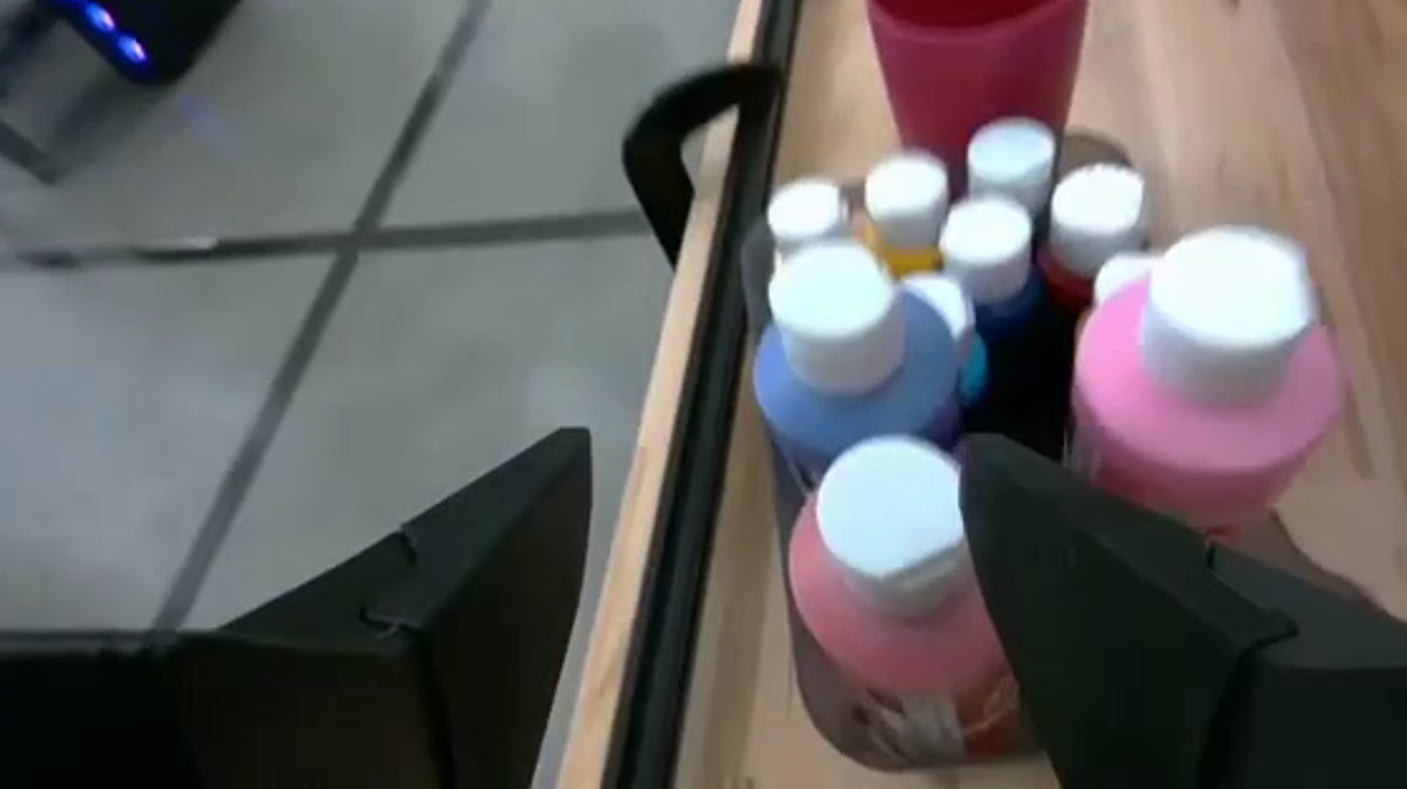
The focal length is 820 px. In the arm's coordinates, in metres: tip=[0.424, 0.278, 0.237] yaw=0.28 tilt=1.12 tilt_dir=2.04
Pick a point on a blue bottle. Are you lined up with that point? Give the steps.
Blue bottle: at (856, 374)
Where the gripper would land if lowered straight down: (888, 668)
Offset right in the picture ≈ 0.006 m (measured in the arm's xy plane; from this camera angle, the point appears left of the landing spot)
Offset up in the picture ≈ 0.052 m
Picture right, in the arm's axes = (cos(yaw), sin(yaw)) = (cos(0.28), sin(0.28)) = (0.961, 0.276)
Picture up, in the arm's axes = (-sin(yaw), cos(yaw)) = (-0.276, 0.961)
Move = offset right × picture right + offset up × picture up = 0.006 × (0.961, 0.276) + 0.052 × (-0.276, 0.961) = (-0.009, 0.052) m
Target = tip + move = (0.424, 0.278) + (-0.009, 0.052) = (0.415, 0.330) m
Distance to move = √((-0.009)² + 0.052²) = 0.053 m
Lined up (within 0.02 m)? 0.053 ≥ 0.02, so no
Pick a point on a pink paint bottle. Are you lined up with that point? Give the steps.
Pink paint bottle: at (1209, 399)
Where the gripper would land if lowered straight down: (888, 668)
Offset right in the picture ≈ 0.070 m
Offset up in the picture ≈ 0.038 m
Picture right, in the arm's axes = (cos(yaw), sin(yaw)) = (cos(0.28), sin(0.28)) = (0.961, 0.276)
Picture up, in the arm's axes = (-sin(yaw), cos(yaw)) = (-0.276, 0.961)
Move = offset right × picture right + offset up × picture up = 0.070 × (0.961, 0.276) + 0.038 × (-0.276, 0.961) = (0.057, 0.056) m
Target = tip + move = (0.424, 0.278) + (0.057, 0.056) = (0.481, 0.334) m
Distance to move = √(0.057² + 0.056²) = 0.080 m
Lined up (within 0.02 m)? 0.080 ≥ 0.02, so no
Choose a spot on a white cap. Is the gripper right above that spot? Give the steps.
White cap: at (1231, 311)
Where the gripper would land if lowered straight down: (888, 668)
Offset right in the picture ≈ 0.075 m
Offset up in the picture ≈ 0.044 m
Picture right, in the arm's axes = (cos(yaw), sin(yaw)) = (cos(0.28), sin(0.28)) = (0.961, 0.276)
Picture up, in the arm's axes = (-sin(yaw), cos(yaw)) = (-0.276, 0.961)
Move = offset right × picture right + offset up × picture up = 0.075 × (0.961, 0.276) + 0.044 × (-0.276, 0.961) = (0.060, 0.063) m
Target = tip + move = (0.424, 0.278) + (0.060, 0.063) = (0.484, 0.341) m
Distance to move = √(0.060² + 0.063²) = 0.087 m
Lined up (within 0.02 m)? 0.087 ≥ 0.02, so no
